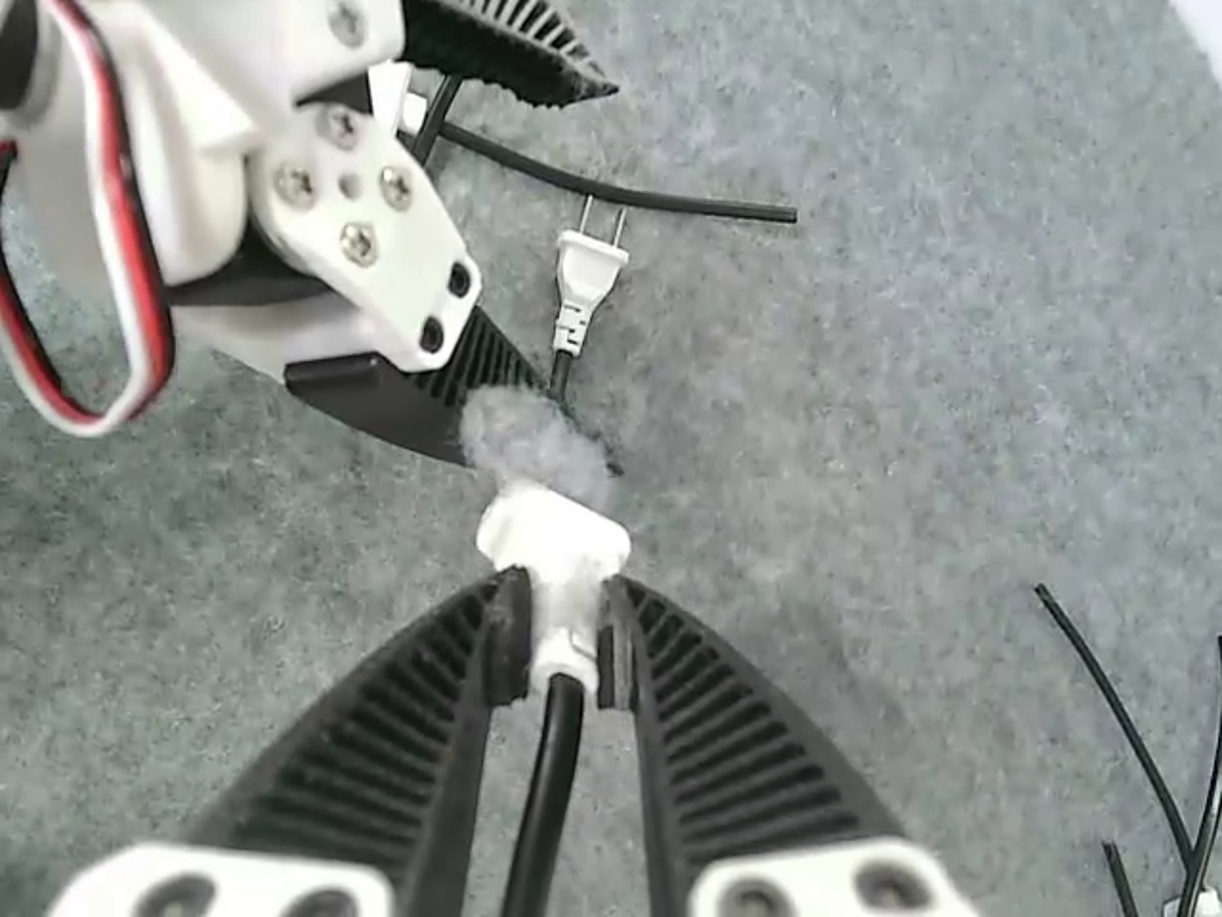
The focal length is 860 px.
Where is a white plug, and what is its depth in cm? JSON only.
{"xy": [587, 272], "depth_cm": 28.8}
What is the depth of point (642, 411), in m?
0.294
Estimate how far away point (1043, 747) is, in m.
0.322
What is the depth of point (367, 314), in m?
0.133
